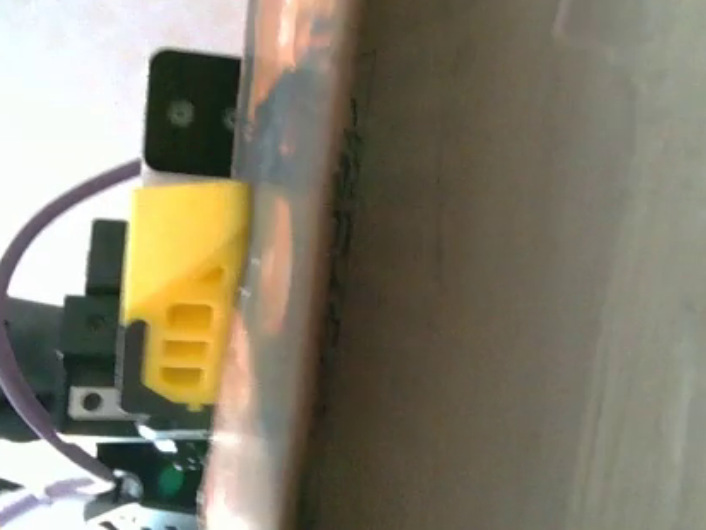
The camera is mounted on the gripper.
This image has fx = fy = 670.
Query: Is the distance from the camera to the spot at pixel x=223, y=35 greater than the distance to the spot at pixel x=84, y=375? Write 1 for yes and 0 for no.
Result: 1
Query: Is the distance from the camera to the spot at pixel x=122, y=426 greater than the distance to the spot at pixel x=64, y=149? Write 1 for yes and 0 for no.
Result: 0
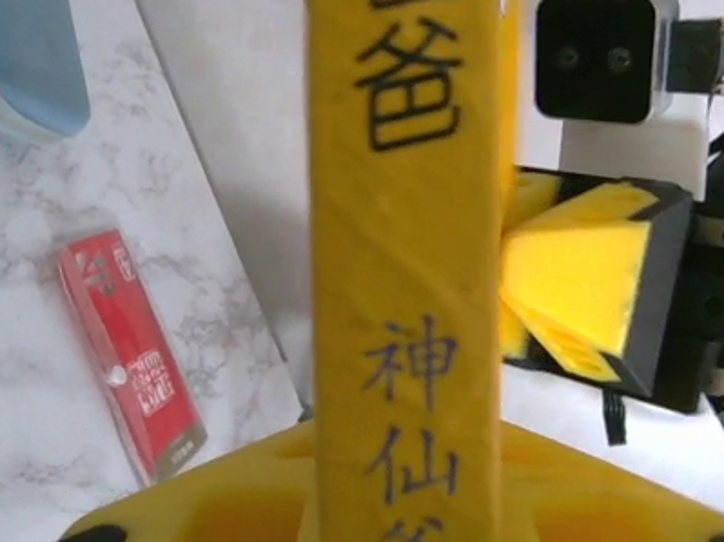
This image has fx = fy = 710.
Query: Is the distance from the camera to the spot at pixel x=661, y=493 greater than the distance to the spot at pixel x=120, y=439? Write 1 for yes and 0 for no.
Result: 0
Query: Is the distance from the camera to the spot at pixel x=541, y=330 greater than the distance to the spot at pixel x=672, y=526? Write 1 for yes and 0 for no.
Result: 1
